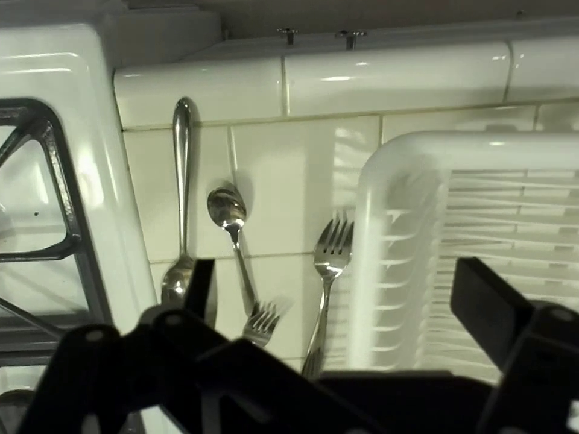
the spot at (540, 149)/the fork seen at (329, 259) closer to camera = spot at (540, 149)
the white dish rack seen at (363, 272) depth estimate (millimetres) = 256
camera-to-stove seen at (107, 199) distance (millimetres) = 346
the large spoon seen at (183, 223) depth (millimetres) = 350
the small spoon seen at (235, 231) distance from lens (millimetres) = 356
